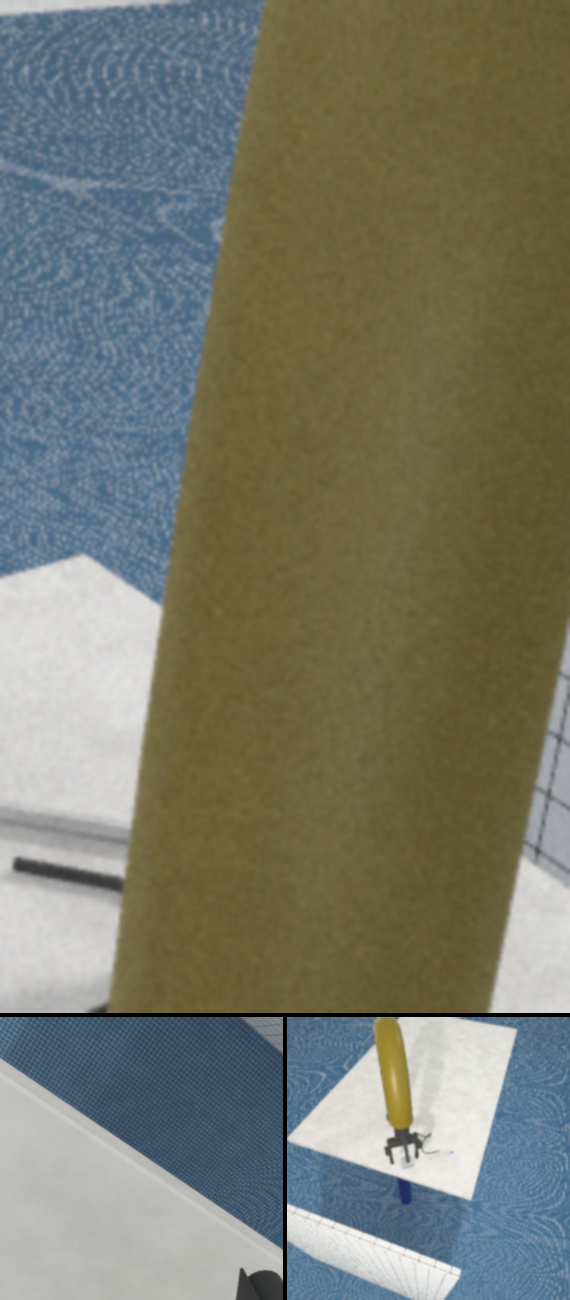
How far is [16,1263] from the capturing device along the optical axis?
20.3 cm

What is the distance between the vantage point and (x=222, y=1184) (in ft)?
3.978

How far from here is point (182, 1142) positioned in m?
1.152

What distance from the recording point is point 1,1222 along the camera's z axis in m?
0.193

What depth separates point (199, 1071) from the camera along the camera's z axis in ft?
3.537

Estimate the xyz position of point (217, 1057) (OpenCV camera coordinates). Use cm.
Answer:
(23.8, -31.5, 106.8)

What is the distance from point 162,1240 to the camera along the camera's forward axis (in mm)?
204

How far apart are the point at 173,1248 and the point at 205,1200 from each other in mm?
39

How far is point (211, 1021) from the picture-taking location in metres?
1.033

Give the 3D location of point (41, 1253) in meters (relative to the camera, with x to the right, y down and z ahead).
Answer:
(-0.062, 0.058, 0.201)

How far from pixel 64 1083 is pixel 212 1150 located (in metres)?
0.544

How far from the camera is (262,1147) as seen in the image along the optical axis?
46.29 inches

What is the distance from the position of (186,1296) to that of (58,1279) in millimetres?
85

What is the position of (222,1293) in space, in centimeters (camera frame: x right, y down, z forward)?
(5.4, 8.9, 22.0)

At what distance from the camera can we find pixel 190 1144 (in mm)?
1156
